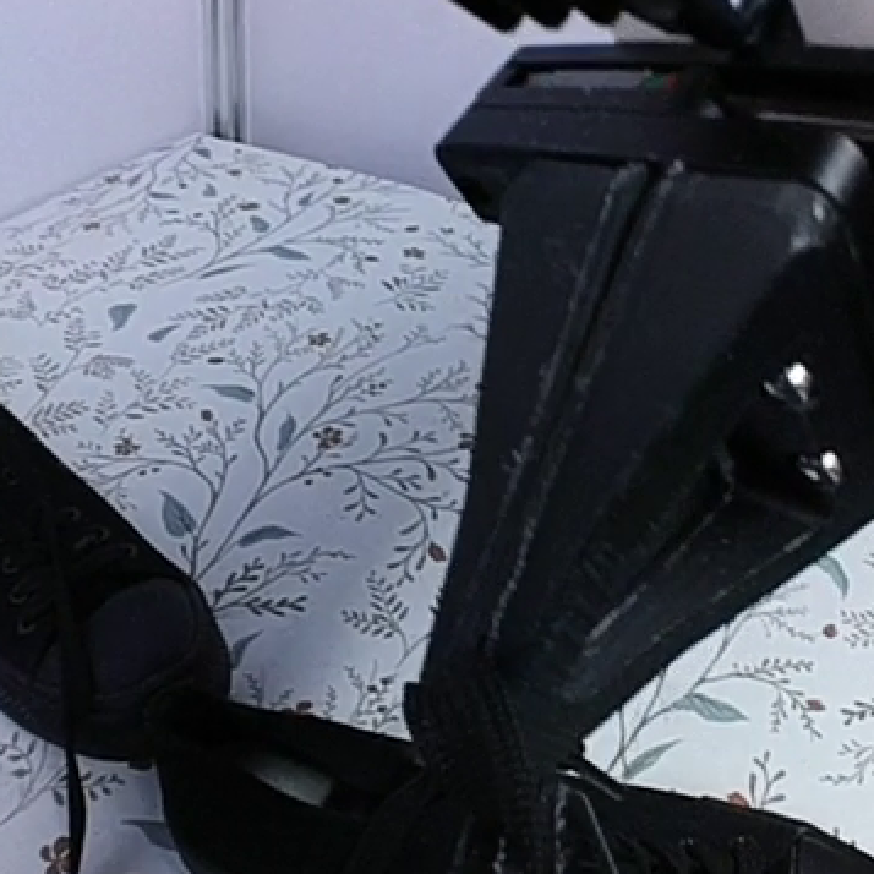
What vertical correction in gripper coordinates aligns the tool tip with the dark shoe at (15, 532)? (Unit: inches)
Down: 3.1 inches.
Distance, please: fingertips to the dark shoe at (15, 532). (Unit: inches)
Approx. 10.8 inches.
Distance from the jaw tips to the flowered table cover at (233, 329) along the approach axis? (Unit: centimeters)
Approx. 39.4 centimeters.
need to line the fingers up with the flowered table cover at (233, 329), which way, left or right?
Left.
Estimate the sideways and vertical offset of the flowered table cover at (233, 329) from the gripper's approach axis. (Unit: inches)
Left: 7.1 inches, then down: 3.1 inches.
